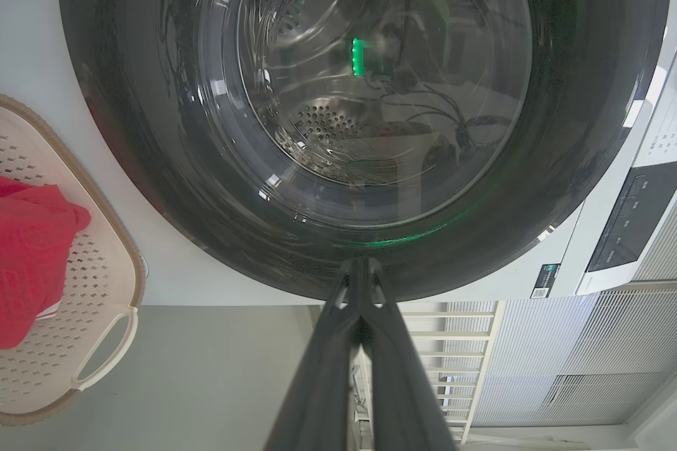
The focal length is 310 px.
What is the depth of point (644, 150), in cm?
34.0
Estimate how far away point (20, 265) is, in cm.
28.5
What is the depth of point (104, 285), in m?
0.411
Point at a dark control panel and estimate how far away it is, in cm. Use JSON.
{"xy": [636, 223], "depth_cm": 40.1}
